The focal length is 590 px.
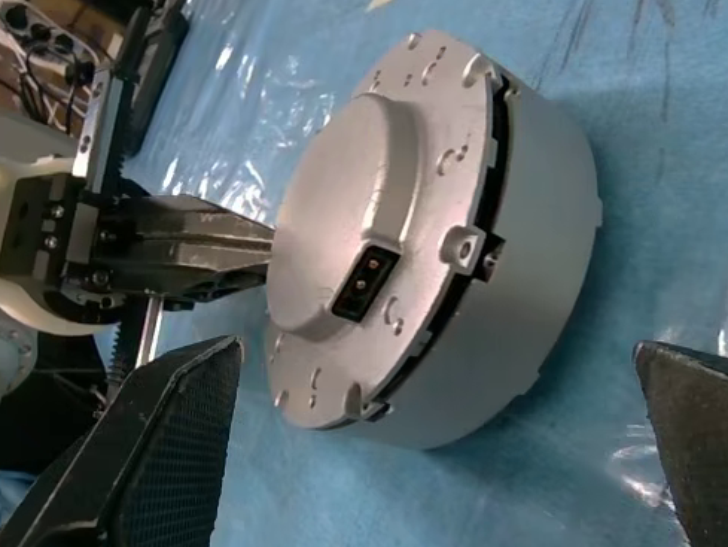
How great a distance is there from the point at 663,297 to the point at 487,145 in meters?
0.045

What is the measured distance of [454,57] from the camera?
112mm

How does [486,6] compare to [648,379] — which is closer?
[648,379]

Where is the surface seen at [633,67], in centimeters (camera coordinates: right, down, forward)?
(6.0, -4.5, 13.0)

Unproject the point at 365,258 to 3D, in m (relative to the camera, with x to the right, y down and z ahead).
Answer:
(0.000, -0.002, 0.102)

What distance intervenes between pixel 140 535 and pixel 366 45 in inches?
9.04

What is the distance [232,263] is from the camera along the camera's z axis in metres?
0.160

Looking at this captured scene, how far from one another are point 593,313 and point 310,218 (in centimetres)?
6.2

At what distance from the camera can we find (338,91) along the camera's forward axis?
10.36 inches

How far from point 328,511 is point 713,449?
11.8 centimetres

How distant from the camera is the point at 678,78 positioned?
12.0 cm

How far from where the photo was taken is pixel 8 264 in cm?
18.9

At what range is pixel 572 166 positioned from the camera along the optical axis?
0.102m

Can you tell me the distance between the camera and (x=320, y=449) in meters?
0.182

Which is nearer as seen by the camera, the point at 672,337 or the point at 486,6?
the point at 672,337

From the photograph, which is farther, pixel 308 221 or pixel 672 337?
pixel 308 221

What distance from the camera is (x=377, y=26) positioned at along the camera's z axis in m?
0.251

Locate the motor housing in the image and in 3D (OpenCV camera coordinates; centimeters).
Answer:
(532, 277), at (2.8, 0.1, 9.7)
